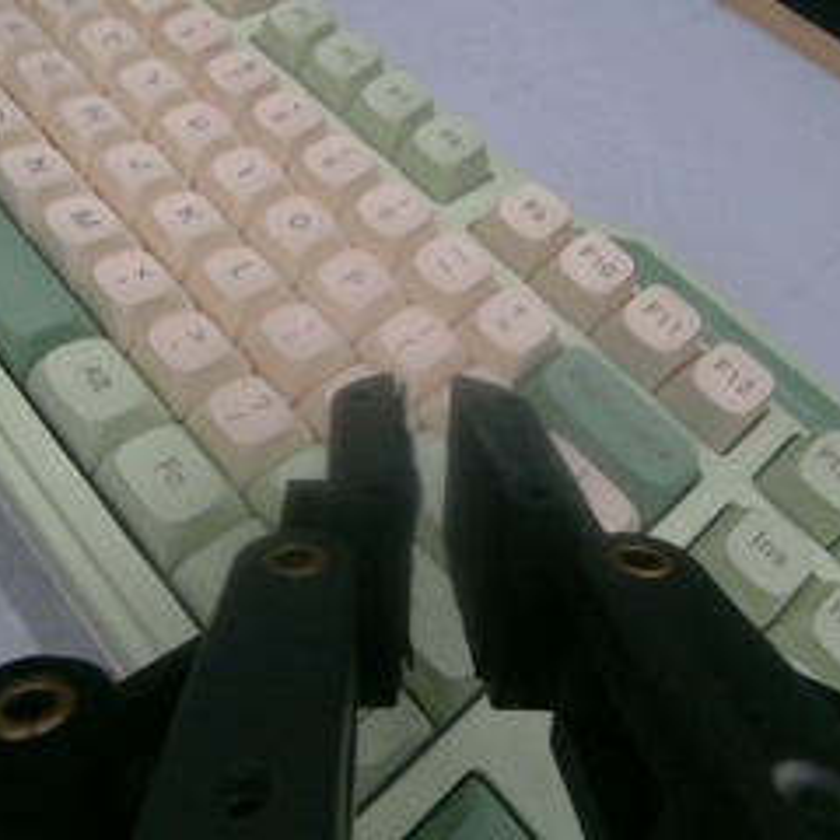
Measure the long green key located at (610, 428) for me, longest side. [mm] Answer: 35 mm
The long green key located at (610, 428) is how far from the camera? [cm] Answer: 14.7 cm
